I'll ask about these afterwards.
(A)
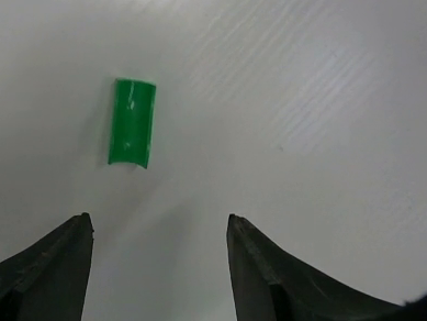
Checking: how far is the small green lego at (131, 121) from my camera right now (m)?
0.169
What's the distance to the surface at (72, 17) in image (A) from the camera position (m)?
0.163
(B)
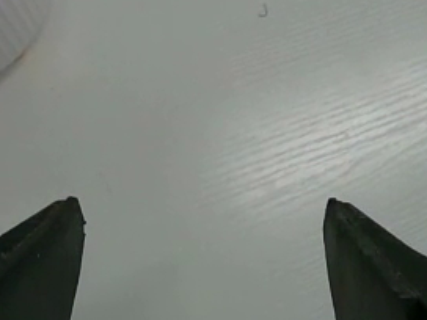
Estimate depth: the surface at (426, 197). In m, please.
0.356
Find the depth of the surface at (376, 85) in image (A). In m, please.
0.197
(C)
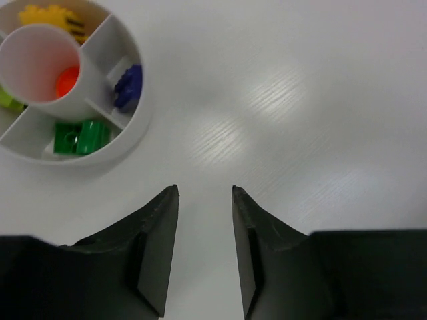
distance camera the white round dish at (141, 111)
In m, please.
0.239
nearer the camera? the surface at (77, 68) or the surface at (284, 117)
surface at (77, 68)
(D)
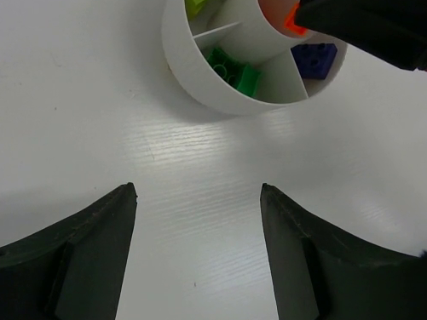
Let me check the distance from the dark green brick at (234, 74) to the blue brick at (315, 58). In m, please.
0.070
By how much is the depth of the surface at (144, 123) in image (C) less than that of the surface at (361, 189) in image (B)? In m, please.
0.078
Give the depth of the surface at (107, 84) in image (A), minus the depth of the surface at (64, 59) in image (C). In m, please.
-0.065
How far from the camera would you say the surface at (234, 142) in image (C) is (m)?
0.327
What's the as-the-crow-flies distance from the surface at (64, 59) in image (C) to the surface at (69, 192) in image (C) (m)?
0.149
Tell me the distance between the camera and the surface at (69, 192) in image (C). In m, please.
0.304
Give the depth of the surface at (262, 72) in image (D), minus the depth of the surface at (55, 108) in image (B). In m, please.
-0.053
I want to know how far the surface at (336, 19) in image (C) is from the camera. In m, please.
0.352
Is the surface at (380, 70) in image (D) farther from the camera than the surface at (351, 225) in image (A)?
Yes
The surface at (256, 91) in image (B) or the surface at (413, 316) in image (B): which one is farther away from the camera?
surface at (256, 91) in image (B)
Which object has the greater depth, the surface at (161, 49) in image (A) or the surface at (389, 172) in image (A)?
surface at (389, 172) in image (A)
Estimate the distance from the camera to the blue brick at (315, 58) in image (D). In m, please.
0.282
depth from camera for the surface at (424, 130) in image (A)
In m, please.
0.209
